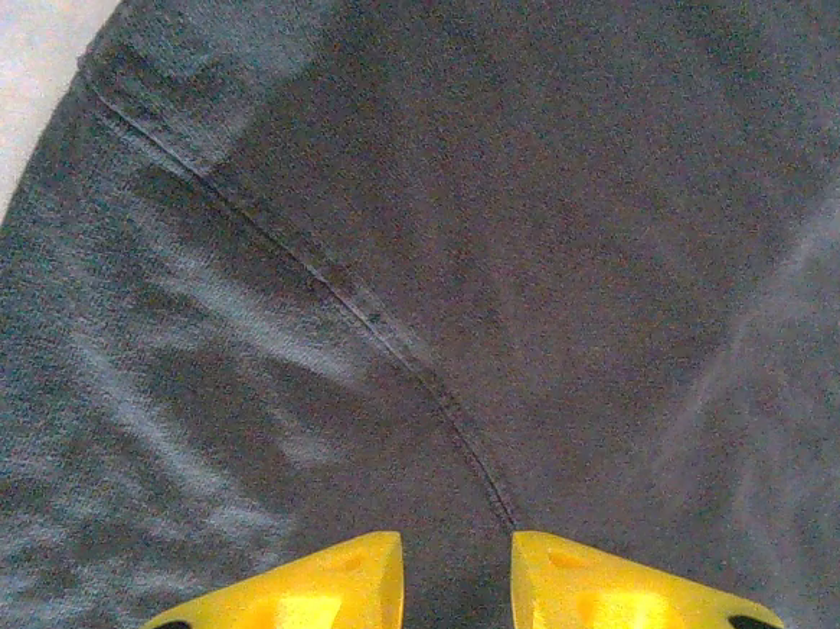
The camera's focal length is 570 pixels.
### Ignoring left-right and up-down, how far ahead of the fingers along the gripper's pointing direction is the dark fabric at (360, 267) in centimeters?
6.9

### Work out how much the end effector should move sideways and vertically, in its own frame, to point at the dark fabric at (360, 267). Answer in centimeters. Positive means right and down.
(-2.4, -2.8)

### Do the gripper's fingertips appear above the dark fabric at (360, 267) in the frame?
no

